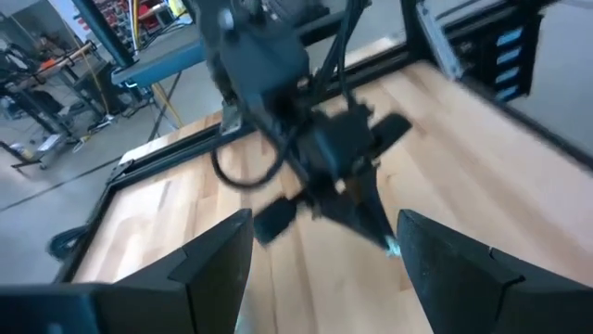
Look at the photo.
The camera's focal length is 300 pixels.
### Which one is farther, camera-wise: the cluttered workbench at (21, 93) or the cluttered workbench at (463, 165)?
The cluttered workbench at (21, 93)

